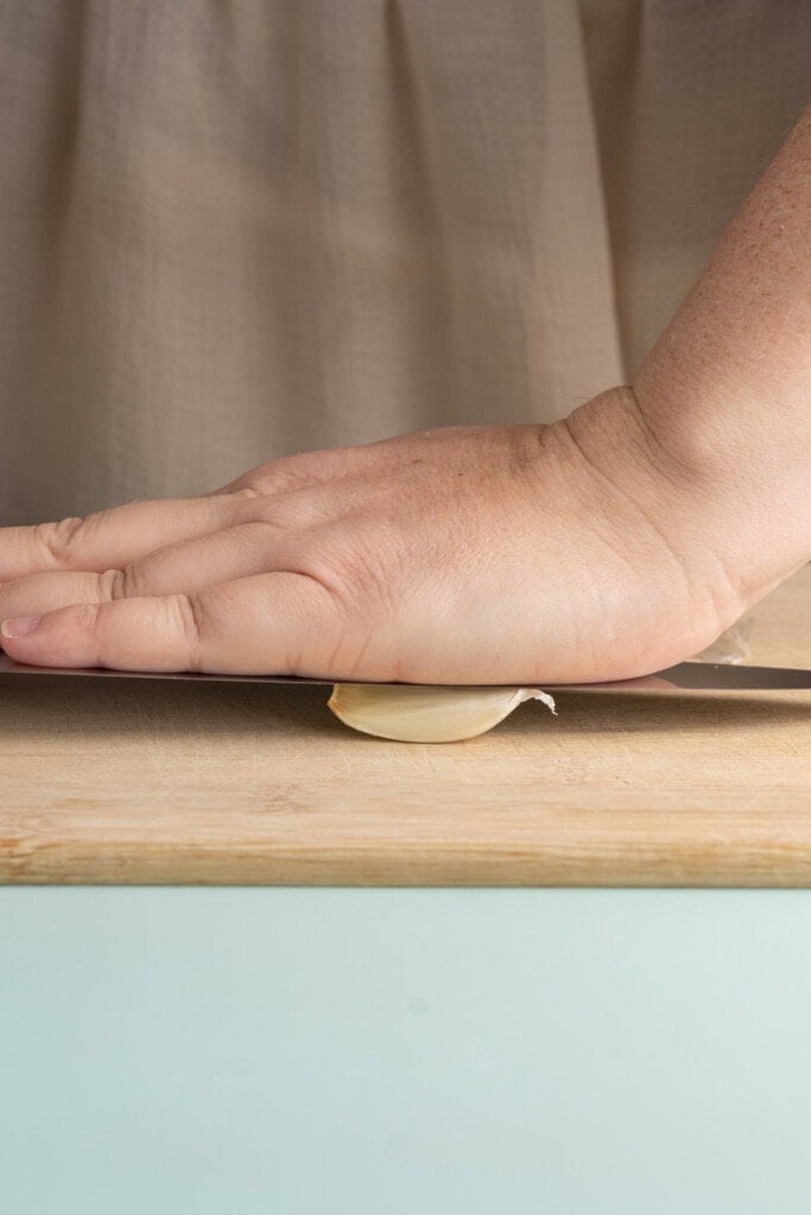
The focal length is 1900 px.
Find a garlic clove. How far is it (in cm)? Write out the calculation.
Location: (425, 708)
Opposite edges: (331, 708), (555, 708)
Size in the image = 555 - 331 = 224 px
Actual size ≈ 4.2 cm
Distance from the camera = focal length × actual size / size in the image = 1900 × 4.2 / 224 = 35.6 cm
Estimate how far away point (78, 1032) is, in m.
0.293
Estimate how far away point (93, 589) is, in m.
0.391
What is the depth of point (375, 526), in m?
0.379
